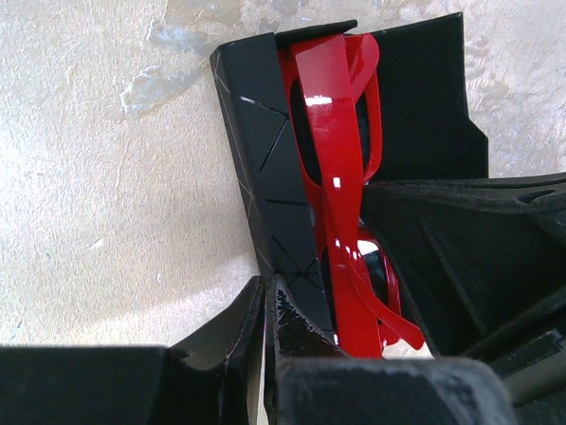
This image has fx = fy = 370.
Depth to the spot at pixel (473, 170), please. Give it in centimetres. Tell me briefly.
Approximately 18.1 cm.
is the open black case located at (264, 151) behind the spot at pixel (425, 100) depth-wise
No.
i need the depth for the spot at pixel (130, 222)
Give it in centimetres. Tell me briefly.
It's roughly 14.9 cm from the lens.
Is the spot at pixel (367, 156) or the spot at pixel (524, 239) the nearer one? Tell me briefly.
the spot at pixel (524, 239)
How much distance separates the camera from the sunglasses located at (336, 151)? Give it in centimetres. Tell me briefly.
Roughly 14.2 cm from the viewpoint.
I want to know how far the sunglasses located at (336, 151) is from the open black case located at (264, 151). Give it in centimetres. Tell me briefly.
Approximately 2.8 cm.
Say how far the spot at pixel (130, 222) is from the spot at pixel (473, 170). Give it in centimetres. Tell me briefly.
approx 16.1 cm
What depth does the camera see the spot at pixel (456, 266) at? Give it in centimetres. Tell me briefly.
12.4 cm from the camera.
